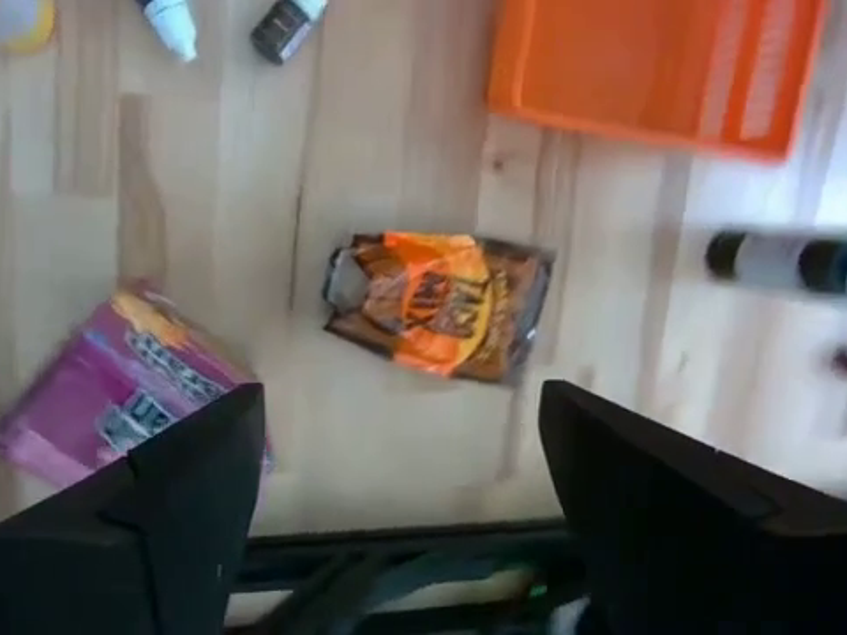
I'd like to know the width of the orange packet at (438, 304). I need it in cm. The width of the orange packet at (438, 304) is 7.1 centimeters.
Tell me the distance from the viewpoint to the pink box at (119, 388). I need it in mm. From where the picture was taken, the pink box at (119, 388) is about 157 millimeters away.
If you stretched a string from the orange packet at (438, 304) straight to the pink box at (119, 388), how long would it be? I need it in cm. The 3D distance between the orange packet at (438, 304) and the pink box at (119, 388) comes to 17.9 centimeters.
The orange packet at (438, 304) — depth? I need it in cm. From where the picture was taken, the orange packet at (438, 304) is about 29.9 centimeters away.
